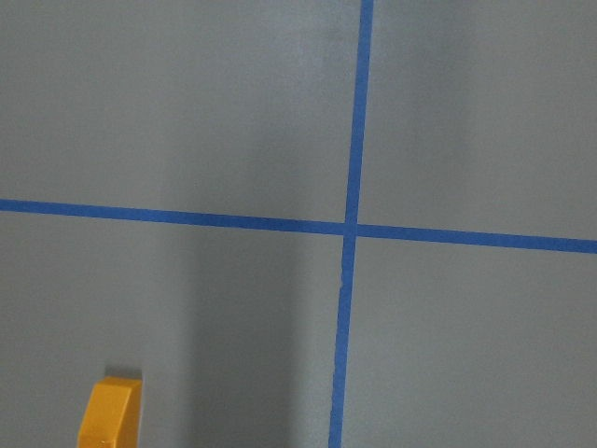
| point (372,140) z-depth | 34 cm |
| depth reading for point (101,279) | 36 cm |
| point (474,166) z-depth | 33 cm |
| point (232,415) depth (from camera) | 35 cm |
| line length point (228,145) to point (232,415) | 22 cm |
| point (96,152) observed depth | 36 cm |
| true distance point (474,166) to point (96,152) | 31 cm |
